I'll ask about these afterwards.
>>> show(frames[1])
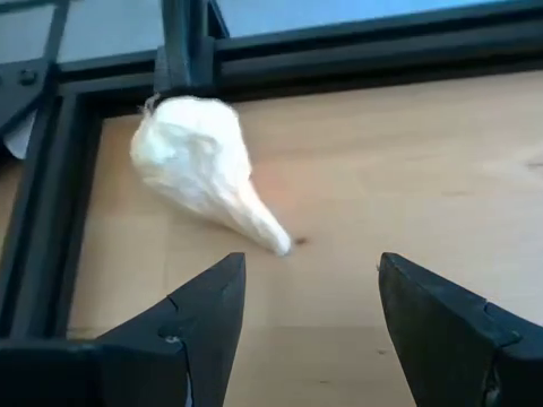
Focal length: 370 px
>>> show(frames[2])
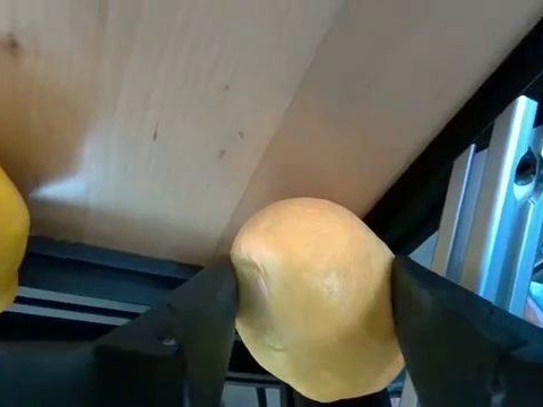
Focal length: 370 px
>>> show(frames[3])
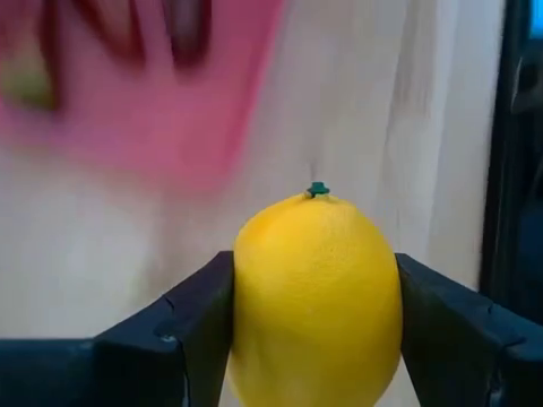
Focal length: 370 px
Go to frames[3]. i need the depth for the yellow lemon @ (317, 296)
The yellow lemon @ (317, 296) sits about 3.3 inches away.
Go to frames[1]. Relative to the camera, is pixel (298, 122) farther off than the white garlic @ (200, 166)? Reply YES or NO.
YES
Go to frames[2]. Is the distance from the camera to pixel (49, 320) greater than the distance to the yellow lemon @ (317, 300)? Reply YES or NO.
YES
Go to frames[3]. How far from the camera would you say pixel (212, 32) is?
10.1 inches from the camera.
